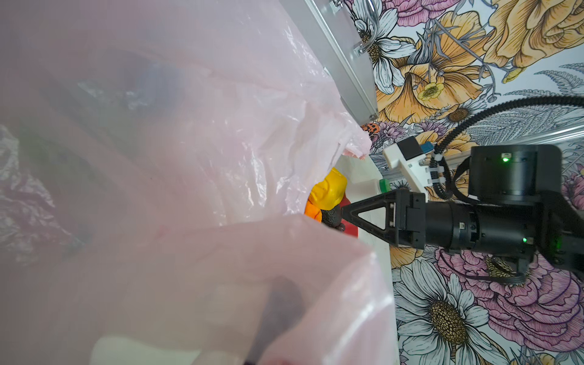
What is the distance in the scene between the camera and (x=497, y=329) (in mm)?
566

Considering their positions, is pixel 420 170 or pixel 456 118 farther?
pixel 456 118

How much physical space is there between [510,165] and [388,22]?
44.3 centimetres

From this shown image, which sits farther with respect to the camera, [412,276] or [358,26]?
[412,276]

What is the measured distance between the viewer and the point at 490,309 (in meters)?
0.589

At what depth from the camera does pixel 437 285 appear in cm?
68.2

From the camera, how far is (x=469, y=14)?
0.463m

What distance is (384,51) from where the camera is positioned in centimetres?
55.0

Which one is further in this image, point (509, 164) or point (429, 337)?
point (429, 337)

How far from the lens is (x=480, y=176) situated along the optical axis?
0.233 meters

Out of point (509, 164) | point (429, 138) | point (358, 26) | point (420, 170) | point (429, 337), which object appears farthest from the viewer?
point (429, 138)

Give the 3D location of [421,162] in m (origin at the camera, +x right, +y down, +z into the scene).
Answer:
(0.194, -0.019, 0.292)

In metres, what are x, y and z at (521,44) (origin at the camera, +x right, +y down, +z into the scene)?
(0.571, -0.300, 0.495)

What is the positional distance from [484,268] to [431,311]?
0.207 meters

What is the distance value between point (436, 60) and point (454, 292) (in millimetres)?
661

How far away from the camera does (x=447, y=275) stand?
679mm

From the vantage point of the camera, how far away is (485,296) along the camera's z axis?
0.606 m

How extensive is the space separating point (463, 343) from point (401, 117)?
2.191 feet

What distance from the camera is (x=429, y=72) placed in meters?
0.576

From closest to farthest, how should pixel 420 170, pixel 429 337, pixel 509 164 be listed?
pixel 509 164 < pixel 420 170 < pixel 429 337

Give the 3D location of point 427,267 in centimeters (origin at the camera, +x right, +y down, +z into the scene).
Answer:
(49.8, 29.8, 72.1)

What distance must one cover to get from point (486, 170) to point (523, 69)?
569 millimetres

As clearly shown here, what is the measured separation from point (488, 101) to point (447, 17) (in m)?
0.313
